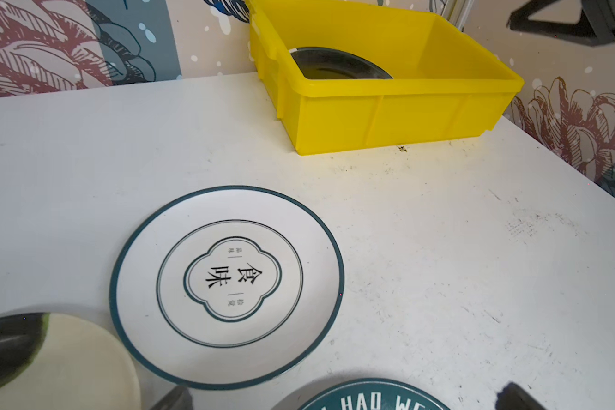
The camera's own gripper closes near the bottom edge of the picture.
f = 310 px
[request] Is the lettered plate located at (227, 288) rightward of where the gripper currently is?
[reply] No.
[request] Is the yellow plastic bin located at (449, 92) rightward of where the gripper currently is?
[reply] Yes.
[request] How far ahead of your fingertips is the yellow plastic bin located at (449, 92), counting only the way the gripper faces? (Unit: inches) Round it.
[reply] Around 15 in.
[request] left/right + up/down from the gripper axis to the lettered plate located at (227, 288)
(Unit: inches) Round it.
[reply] Left: 4 in, then down: 3 in.
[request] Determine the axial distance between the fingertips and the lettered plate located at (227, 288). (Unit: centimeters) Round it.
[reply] Around 15 cm.
